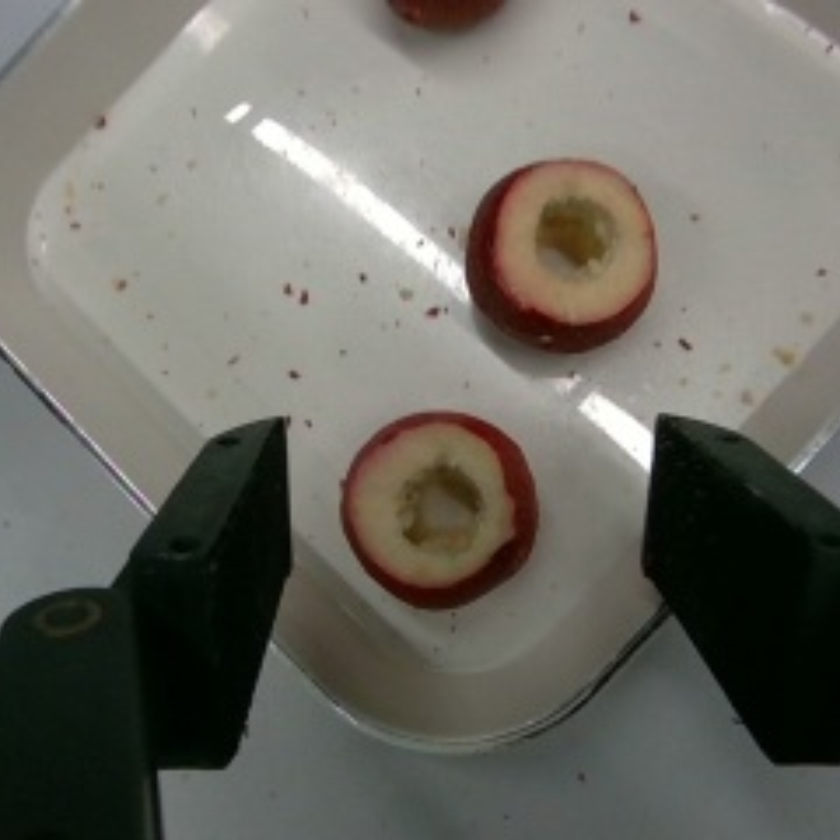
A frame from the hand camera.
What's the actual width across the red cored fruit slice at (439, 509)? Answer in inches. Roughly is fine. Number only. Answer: 1
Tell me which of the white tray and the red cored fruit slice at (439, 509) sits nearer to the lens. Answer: red cored fruit slice
